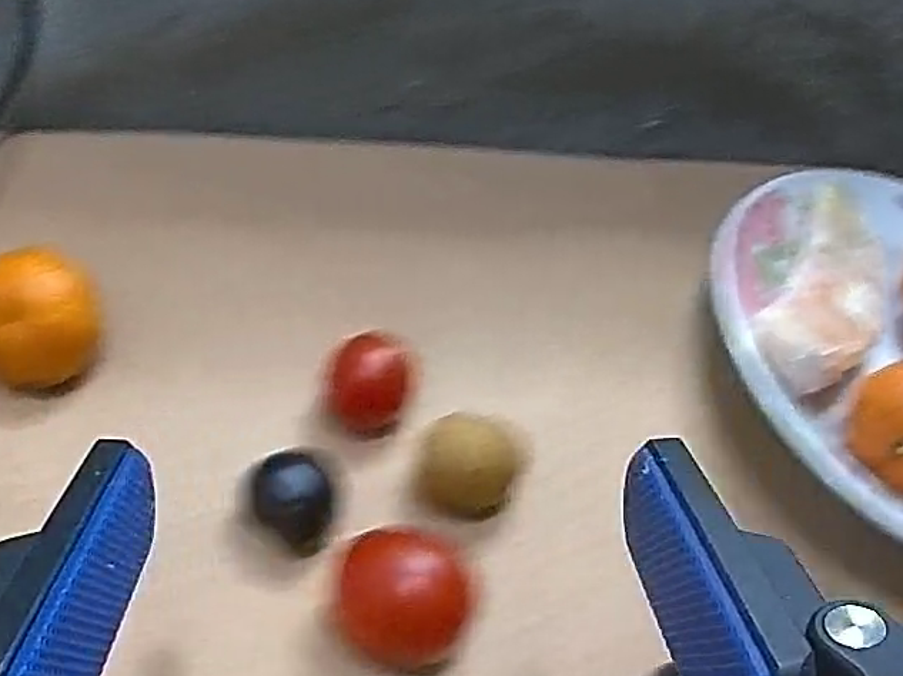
Which side of centre would the dark fruit at (290, 495) appear on in a copy of this photo wrongly mirrored left-to-right once, left or right?
=> right
Seen from the camera, does reaching the dark fruit at (290, 495) from its right put the hand between the brown fruit at (472, 464) and the dark fruit at (290, 495)?
=> yes
For someone standing behind the camera and facing the same way, is the mandarin at (32, 314) to their right or left of the brown fruit at (472, 464)?
=> left
